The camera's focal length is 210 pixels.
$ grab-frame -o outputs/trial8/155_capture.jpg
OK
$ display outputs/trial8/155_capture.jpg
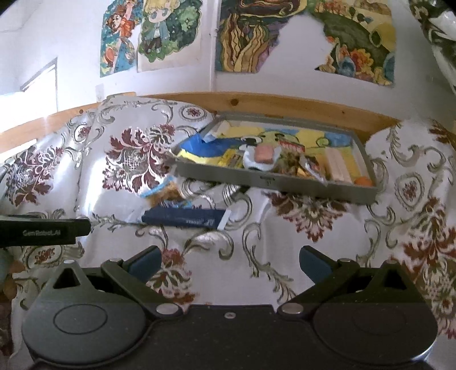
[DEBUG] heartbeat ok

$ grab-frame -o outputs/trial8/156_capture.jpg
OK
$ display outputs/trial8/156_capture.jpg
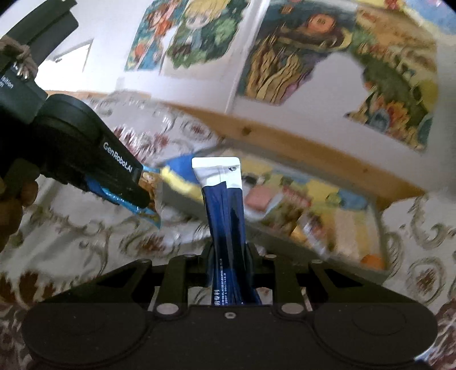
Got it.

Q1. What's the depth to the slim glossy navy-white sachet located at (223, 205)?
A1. around 15.3cm

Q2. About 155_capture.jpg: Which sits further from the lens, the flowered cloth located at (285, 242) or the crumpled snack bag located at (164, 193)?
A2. the crumpled snack bag

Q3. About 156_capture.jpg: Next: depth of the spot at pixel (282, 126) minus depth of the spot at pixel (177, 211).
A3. around 20.2cm

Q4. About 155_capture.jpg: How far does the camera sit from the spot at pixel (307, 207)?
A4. around 30.0cm

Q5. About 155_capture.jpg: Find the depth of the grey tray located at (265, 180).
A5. around 33.5cm

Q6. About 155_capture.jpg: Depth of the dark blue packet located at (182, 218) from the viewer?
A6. around 30.4cm

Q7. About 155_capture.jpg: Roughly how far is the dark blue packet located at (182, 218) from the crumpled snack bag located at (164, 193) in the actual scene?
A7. around 10.1cm

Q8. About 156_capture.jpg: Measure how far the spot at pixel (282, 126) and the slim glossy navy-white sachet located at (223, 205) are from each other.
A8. around 42.8cm

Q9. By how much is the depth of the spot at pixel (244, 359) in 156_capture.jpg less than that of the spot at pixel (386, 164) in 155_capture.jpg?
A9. 28.5cm

